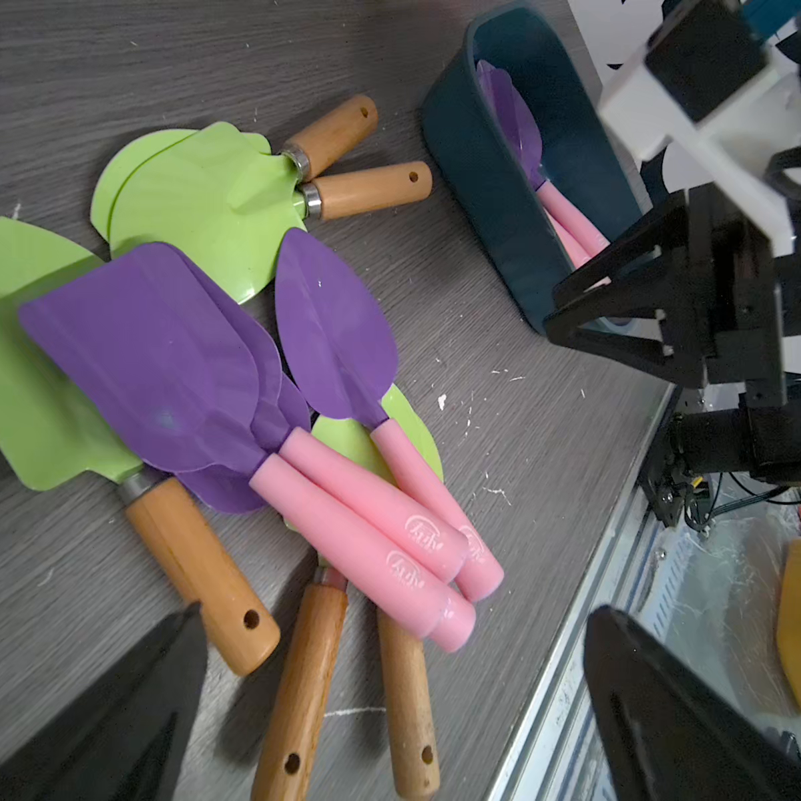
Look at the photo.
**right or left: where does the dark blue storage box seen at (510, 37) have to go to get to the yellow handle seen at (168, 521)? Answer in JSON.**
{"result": "left"}

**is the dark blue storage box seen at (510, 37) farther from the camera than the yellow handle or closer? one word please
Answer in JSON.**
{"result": "farther"}

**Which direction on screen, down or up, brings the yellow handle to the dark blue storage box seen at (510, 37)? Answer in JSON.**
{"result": "up"}

